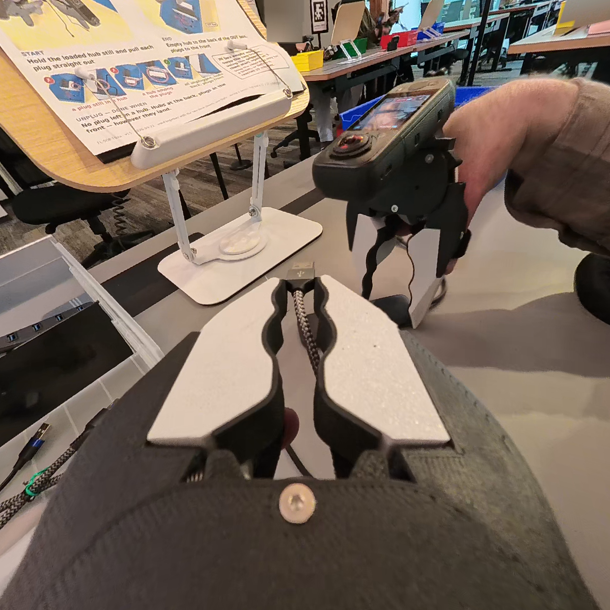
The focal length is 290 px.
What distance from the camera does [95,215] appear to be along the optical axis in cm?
148.8

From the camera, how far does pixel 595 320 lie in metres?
0.271

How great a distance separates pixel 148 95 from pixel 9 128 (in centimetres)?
11.7

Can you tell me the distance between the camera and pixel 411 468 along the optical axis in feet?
0.191

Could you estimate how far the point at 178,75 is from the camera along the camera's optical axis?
301mm

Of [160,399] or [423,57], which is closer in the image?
[160,399]

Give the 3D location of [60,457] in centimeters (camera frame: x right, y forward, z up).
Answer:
(-19.5, 22.3, -12.1)

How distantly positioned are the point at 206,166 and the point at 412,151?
11.840 feet

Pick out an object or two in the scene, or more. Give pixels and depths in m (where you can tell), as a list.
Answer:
- clear bin [112,317]
- braided USB cable [305,328]
- white stand [238,258]: 0.408 m
- hub [390,306]

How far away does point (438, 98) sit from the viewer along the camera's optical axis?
0.591 feet

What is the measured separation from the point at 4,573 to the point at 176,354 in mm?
182

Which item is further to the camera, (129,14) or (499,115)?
(129,14)

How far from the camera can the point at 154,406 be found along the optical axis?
69mm

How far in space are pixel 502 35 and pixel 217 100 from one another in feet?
20.863

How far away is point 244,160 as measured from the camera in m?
3.126

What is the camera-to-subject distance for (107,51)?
0.271m

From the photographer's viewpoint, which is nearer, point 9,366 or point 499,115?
point 499,115

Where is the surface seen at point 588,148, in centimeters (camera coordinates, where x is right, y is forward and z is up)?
(19.0, 19.8, 10.5)
